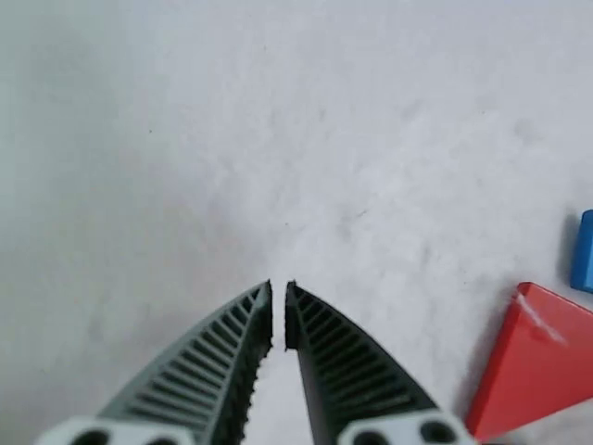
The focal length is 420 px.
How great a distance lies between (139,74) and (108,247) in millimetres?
74

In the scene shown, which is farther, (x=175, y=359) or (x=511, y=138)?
(x=511, y=138)

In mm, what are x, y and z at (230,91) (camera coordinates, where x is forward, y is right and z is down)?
(179, -28, -56)

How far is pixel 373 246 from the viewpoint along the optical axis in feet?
0.55

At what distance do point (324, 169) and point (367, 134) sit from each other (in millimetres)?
24

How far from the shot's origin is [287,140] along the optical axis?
17.5 centimetres

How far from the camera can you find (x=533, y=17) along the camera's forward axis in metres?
0.19

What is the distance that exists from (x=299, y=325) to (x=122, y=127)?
0.12 metres

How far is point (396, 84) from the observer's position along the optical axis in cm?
18.2

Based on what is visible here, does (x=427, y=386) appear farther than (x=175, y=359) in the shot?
Yes

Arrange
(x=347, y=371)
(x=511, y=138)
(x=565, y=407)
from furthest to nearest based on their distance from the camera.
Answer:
(x=511, y=138), (x=565, y=407), (x=347, y=371)

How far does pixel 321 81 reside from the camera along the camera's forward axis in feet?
0.59

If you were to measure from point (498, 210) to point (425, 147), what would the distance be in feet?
0.13

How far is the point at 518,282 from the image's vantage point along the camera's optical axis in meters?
0.17

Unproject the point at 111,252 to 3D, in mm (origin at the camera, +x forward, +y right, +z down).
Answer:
(165, -72, 11)

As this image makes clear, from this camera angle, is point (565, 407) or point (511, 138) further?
point (511, 138)

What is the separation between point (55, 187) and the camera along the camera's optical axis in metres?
0.17

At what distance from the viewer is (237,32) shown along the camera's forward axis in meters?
0.18

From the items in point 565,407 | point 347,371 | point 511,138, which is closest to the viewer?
point 347,371

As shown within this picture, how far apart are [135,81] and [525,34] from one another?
174 mm

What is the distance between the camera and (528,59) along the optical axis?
0.19m

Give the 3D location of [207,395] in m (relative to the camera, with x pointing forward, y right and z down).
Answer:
(0.085, -0.018, 0.035)

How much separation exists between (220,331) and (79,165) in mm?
109
